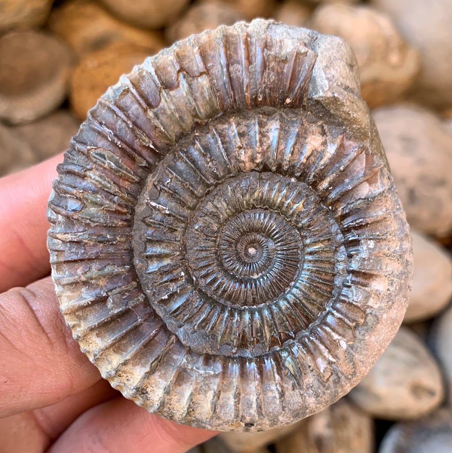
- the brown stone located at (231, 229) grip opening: 7.1 cm
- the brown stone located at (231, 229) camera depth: 13.2 cm
